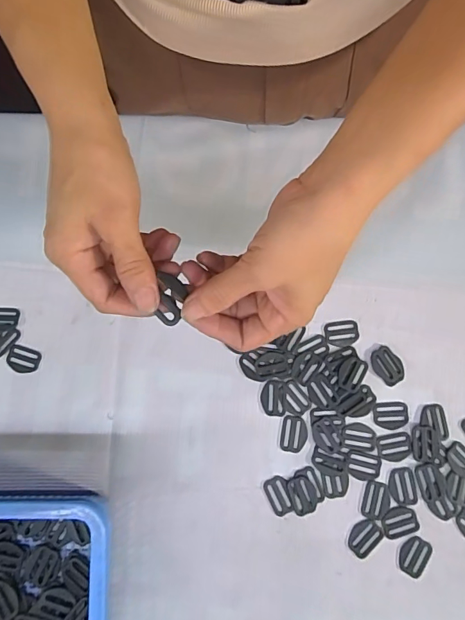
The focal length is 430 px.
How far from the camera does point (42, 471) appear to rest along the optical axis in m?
0.421

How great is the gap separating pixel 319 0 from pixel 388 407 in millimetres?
342

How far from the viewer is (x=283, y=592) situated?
0.409m

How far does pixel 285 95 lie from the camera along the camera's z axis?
33.9 centimetres

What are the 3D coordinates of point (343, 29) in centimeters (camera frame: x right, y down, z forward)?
(7.9, -19.9, 29.0)

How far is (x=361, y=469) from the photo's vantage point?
41.9 centimetres

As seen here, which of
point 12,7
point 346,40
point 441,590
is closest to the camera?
point 12,7

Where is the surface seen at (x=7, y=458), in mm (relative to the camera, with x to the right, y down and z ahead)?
(-212, 138, 424)

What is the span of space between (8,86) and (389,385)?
2.492ft

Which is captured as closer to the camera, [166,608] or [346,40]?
[346,40]

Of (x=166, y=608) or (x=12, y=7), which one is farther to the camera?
(x=166, y=608)

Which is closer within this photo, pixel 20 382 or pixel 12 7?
pixel 12 7

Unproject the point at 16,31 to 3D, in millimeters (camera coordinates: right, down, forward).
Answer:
(-116, -150, 221)

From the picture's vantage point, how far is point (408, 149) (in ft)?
0.715

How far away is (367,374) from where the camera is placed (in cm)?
42.0

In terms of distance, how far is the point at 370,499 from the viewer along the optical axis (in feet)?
1.363

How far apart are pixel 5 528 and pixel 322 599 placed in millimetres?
291

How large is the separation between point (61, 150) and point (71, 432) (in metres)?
0.288

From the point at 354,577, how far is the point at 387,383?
0.565 ft

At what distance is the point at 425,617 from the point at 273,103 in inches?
18.23

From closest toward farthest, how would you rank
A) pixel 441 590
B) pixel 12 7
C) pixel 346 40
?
pixel 12 7, pixel 346 40, pixel 441 590

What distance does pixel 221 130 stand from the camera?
0.439 metres

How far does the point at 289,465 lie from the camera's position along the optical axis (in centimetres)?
42.0
